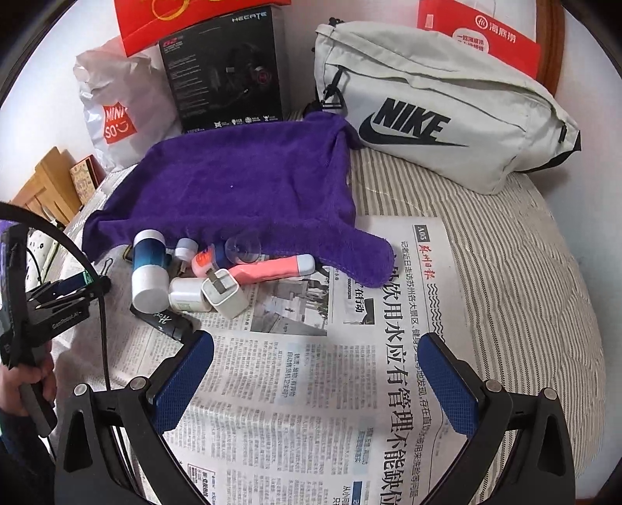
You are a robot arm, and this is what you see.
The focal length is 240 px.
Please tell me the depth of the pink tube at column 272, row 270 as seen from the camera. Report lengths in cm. 20 centimetres or so.
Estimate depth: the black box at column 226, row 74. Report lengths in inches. Maybe 11 inches.
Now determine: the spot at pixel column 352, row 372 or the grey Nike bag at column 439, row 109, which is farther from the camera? The grey Nike bag at column 439, row 109 is farther.
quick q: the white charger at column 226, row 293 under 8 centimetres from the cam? No
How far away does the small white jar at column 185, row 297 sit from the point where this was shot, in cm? The depth is 17 centimetres.
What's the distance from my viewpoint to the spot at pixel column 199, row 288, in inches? Around 7 inches.
